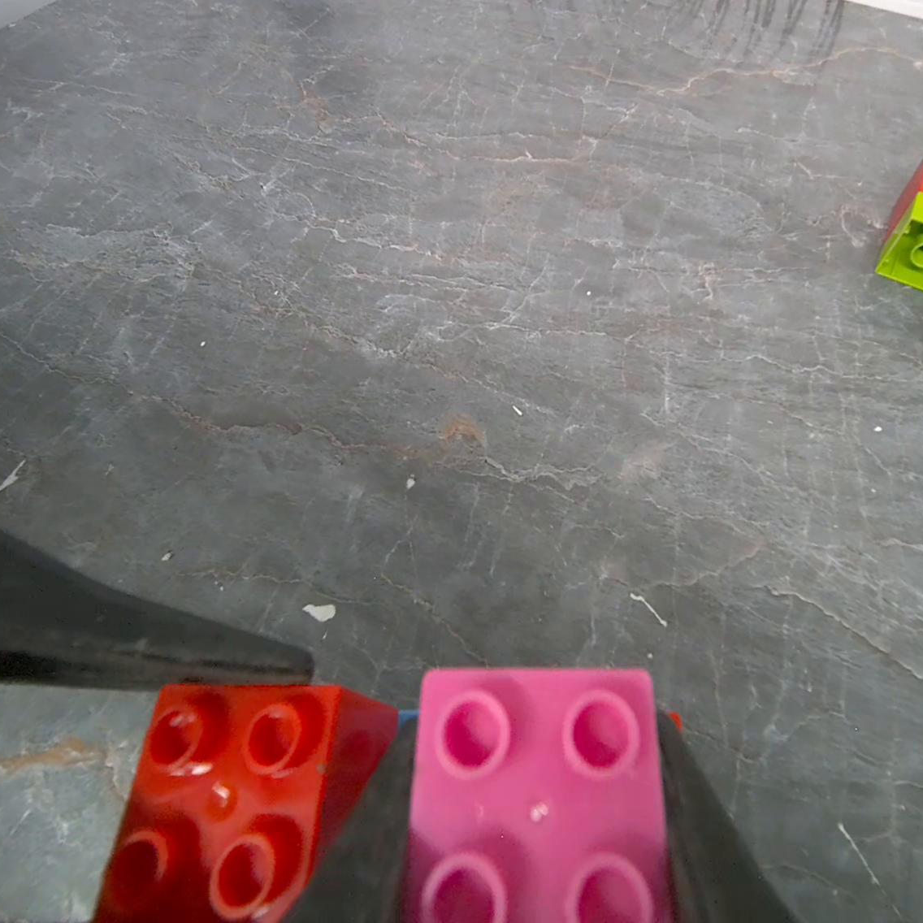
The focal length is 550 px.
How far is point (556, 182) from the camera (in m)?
0.31
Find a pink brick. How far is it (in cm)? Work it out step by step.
Location: (537, 793)
Edges: (411, 795), (665, 795)
Apparent size = 665 − 411 = 254 px
Actual size ≈ 3.1 cm
Depth = focal length × actual size ÷ apparent size = 550 × 3.1 ÷ 254 = 6.7 cm
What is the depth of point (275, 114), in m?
0.34
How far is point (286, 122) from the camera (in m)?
0.34
